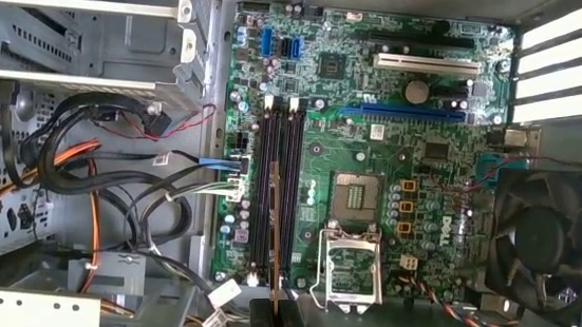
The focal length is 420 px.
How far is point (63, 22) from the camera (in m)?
0.325
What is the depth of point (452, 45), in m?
0.347
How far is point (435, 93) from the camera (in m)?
0.356
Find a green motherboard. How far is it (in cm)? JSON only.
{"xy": [399, 96], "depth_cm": 35.8}
